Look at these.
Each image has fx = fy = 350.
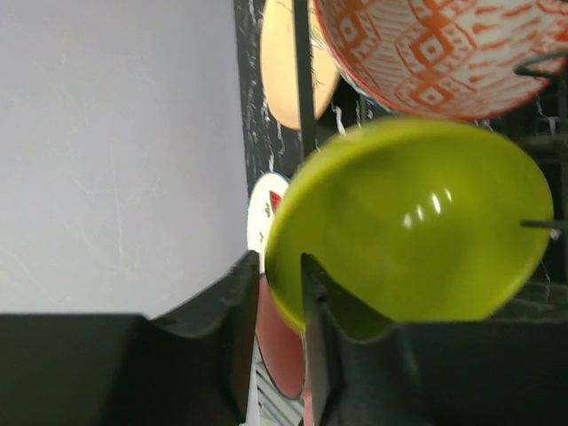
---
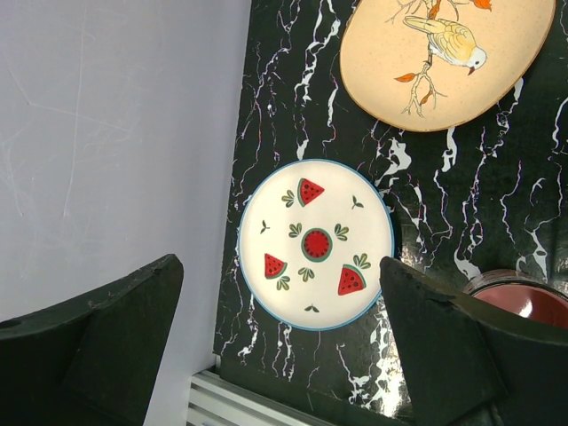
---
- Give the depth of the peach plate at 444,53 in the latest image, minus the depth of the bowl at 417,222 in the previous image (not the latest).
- 21.7 cm
